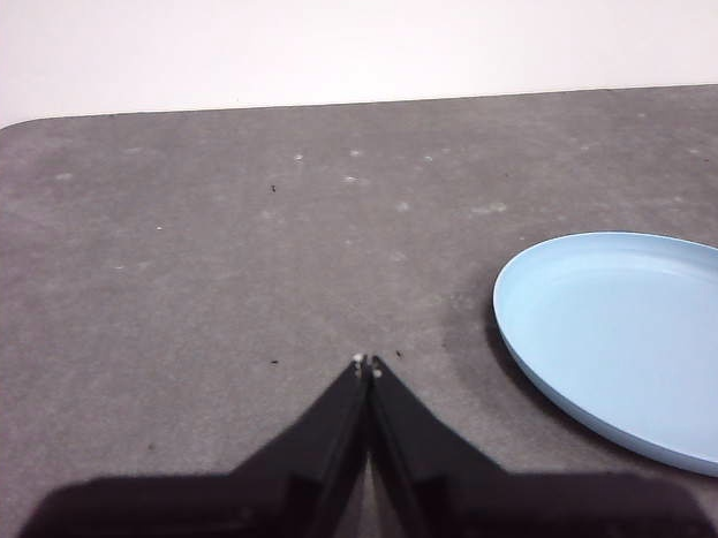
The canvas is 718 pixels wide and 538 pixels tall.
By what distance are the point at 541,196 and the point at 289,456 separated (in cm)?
46.0

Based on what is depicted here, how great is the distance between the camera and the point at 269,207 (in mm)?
480

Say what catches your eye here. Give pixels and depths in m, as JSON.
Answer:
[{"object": "plate", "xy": [624, 338], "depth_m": 0.318}]

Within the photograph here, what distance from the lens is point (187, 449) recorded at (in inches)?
10.21

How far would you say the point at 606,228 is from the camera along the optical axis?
441 millimetres

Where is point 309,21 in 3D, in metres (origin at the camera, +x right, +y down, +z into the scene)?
(-0.065, -0.326, 0.691)

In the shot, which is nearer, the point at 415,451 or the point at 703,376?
the point at 415,451

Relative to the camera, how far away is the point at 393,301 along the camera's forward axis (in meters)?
0.358

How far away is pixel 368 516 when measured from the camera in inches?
9.08

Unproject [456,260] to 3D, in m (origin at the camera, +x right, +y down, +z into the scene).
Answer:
(0.075, -0.006, 0.401)

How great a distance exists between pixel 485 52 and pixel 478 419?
622mm

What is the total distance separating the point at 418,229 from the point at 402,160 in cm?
15.8

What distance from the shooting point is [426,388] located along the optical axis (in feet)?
0.953

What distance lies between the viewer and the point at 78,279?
0.383 metres

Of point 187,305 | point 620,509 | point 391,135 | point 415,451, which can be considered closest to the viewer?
point 620,509

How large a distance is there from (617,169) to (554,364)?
331 millimetres

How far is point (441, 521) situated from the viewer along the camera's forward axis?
0.058 m
